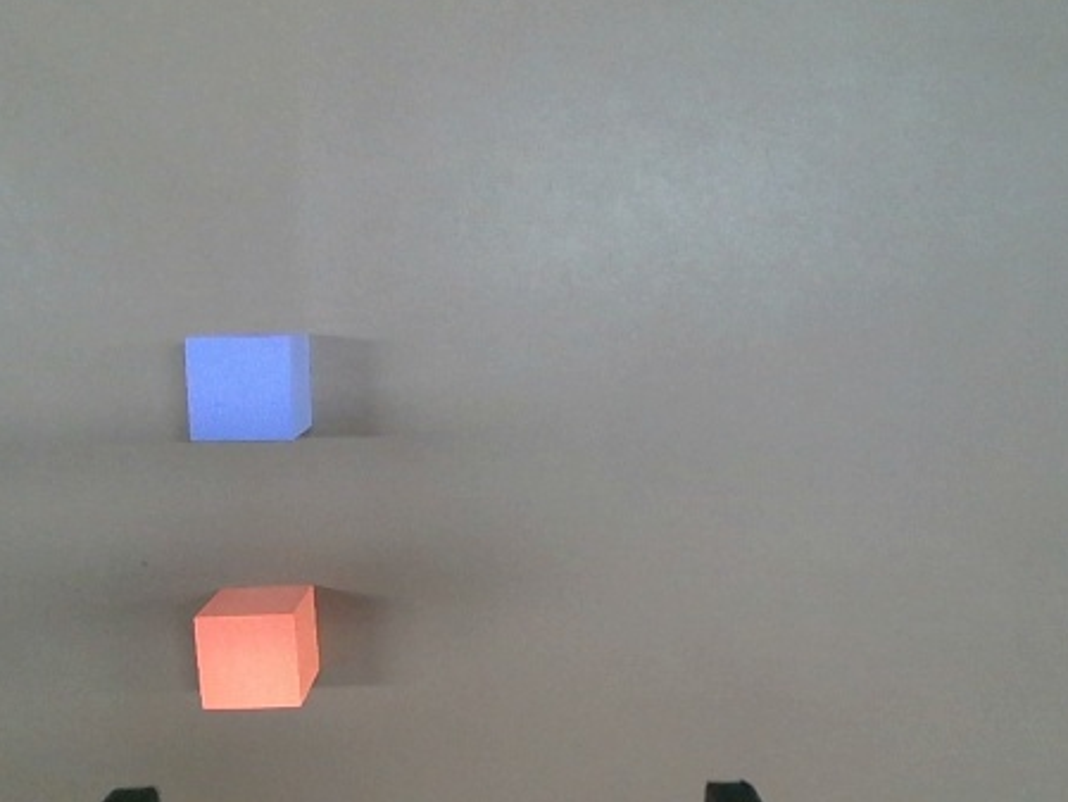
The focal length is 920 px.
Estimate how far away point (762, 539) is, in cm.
60.1
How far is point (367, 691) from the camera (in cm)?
62.4
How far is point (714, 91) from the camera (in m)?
0.55
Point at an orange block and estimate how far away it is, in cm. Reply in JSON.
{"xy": [255, 634], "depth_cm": 55.4}
